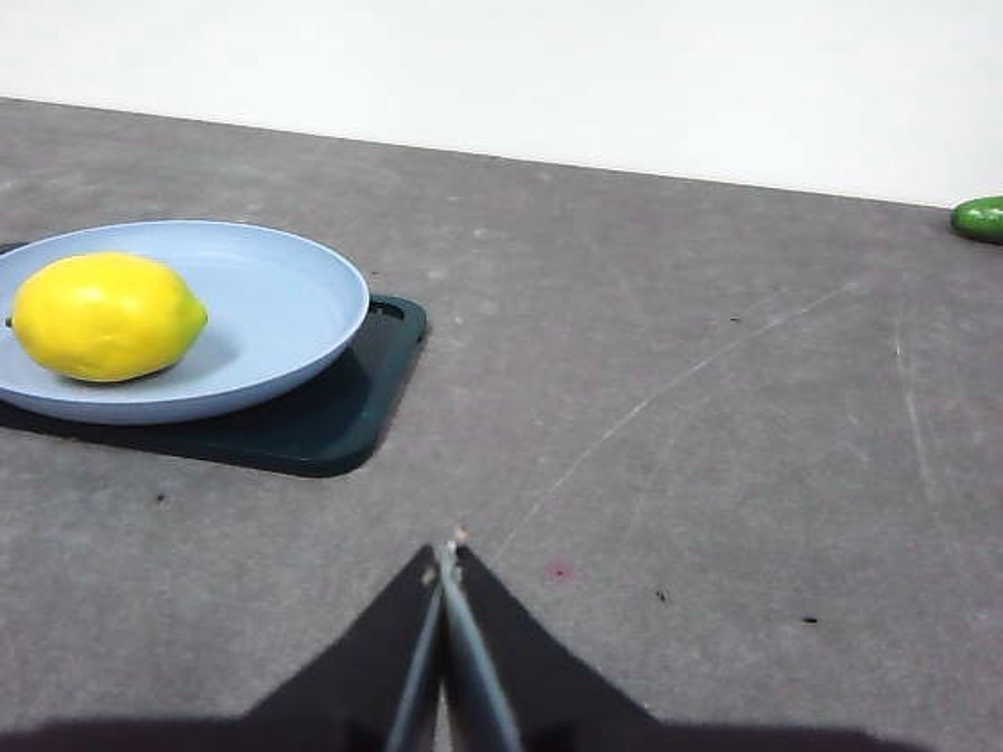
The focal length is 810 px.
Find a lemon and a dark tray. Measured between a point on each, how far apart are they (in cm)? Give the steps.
Lemon: at (97, 317), depth ≈ 34.2 cm
Dark tray: at (316, 430), depth ≈ 36.2 cm
Gap in the image plane ≈ 10.1 cm
Depth gap = 36.2 − 34.2 = 2.0 cm
Straight-line distance = √(gap in the image plane² + depth gap²) = √(10.1² + 2.0²) = 10.3 cm
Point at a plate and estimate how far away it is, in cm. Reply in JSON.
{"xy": [283, 299], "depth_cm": 44.9}
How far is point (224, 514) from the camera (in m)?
0.320
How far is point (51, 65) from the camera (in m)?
0.787
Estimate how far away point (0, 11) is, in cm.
76.8
